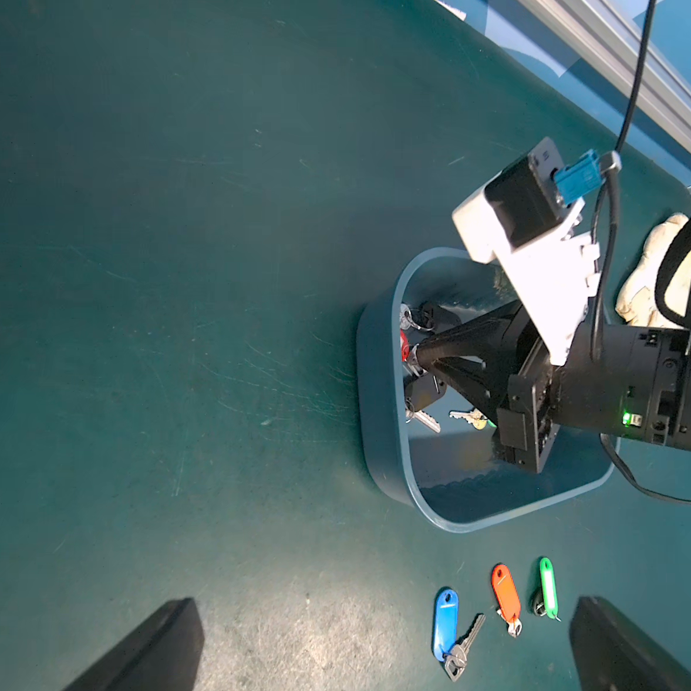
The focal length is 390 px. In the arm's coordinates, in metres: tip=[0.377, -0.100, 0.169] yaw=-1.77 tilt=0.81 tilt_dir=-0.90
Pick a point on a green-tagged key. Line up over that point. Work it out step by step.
Green-tagged key: at (543, 605)
Going straight down, the gripper lands at: (232, 495)
Error right in the image ≈ 0.278 m
Error up in the image ≈ -0.118 m
Image right, in the arm's axes = (cos(yaw), sin(yaw)) = (cos(-1.77), sin(-1.77)) = (-0.198, -0.980)
Image up, in the arm's axes = (-sin(yaw), cos(yaw)) = (0.980, -0.198)
Move = error right · image right + error up · image up = 0.278 · (-0.198, -0.980) + (-0.118) · (0.980, -0.198) = (-0.171, -0.249) m
Goal = tip + move = (0.377, -0.100) + (-0.171, -0.249) = (0.206, -0.349) m
Length of the move = √((-0.171)² + (-0.249)²) = 0.302 m
Lined up before the move (within 0.02 m)? 0.302 ≥ 0.02, so no
